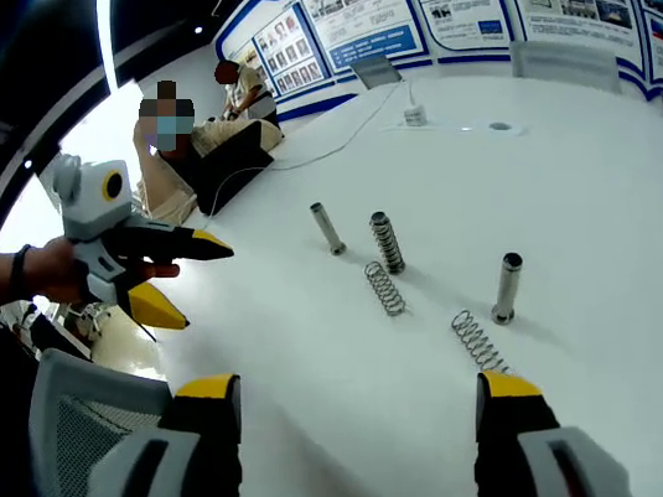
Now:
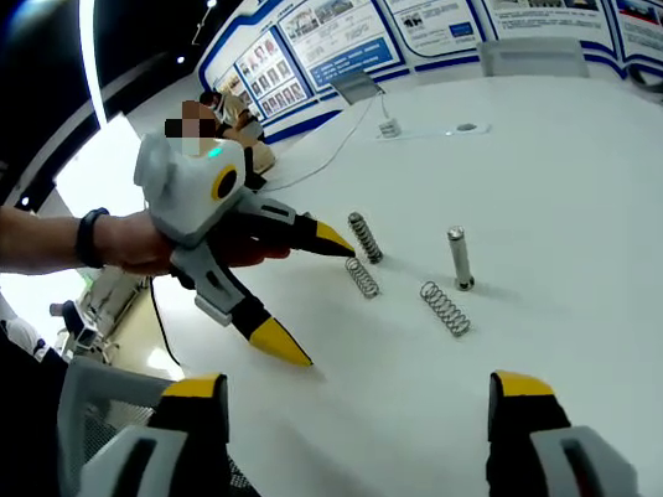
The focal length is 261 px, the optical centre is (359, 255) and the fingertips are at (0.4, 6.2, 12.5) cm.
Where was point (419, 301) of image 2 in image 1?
[447, 329]
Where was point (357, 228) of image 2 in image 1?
[380, 232]
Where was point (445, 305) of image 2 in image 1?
[478, 339]
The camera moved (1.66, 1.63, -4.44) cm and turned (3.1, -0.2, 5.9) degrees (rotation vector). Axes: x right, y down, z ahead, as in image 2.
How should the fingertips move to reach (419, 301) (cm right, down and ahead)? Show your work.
Same point in image 1: (447, 329)
Lens distortion: too large to triangulate
Depth ≈ 21.0 cm
Right of the camera ≈ 5.0 cm
Down from the camera ≈ 3.9 cm
From the fingertips = (right, down, depth) − fingertips = (5.0, 3.9, 21.0) − (0.4, 6.2, 12.5) = (4.6, -2.3, 8.5) cm
Is that point where the fingertips would close? no
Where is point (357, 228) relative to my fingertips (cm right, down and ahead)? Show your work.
Same point in image 1: (380, 232)
Lens distortion: small
Without the rotation = (380, 232) rotated by (-3.1, 0.2, -5.9) degrees = (379, 244)
Shift in x = 379 − 357 = 22 px
Pixels from centre = 379 − 359 = 20 px
Depth = (focal length × move right − pixels from centre × move ahead) / shift = (261 × 1.66 − 20 × (-4.44)) / 22 = (433.26 − (-88.8)) / 22 = 522.06 / 22 = 23.7 cm
Right of the camera = (x − centre x) × depth / focal length = (357 − 359) × 23.7 / 261 = -0.2 cm
Down from the camera = (y − centre y) × depth / focal length = (228 − 255) × 23.7 / 261 = -2.5 cm
From the fingertips = (right, down, depth) − fingertips = (-0.2, -2.5, 23.7) − (0.4, 6.2, 12.5) = (-0.6, -8.7, 11.2) cm
Is that point where the fingertips would close? no
